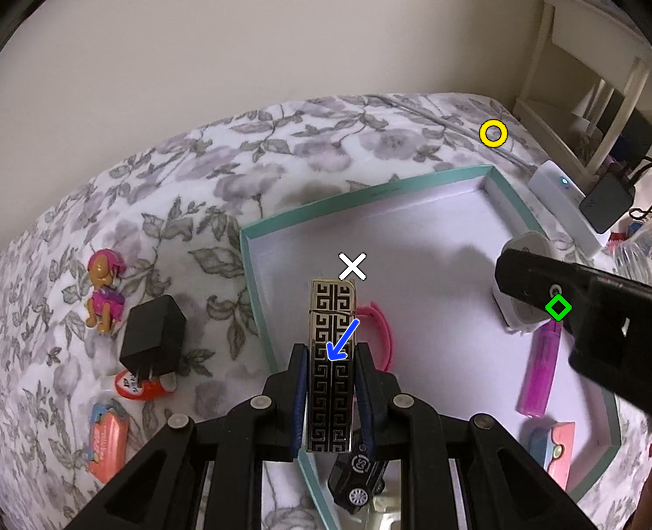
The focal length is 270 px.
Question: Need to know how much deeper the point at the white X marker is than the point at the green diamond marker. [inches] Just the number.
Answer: 5.3

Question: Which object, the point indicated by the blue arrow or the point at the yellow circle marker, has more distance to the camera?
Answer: point at the yellow circle marker

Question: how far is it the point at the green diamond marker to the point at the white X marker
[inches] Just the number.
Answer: 5.7

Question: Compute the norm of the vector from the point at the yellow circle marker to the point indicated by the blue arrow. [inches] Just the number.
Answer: 14.0

